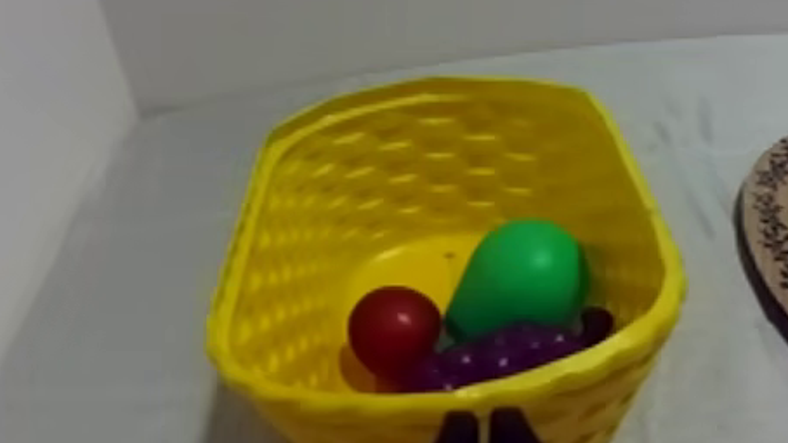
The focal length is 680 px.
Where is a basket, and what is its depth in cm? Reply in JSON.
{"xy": [424, 160], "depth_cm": 39.5}
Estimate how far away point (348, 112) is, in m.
0.37
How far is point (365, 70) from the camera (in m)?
0.63
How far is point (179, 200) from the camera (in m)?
0.51
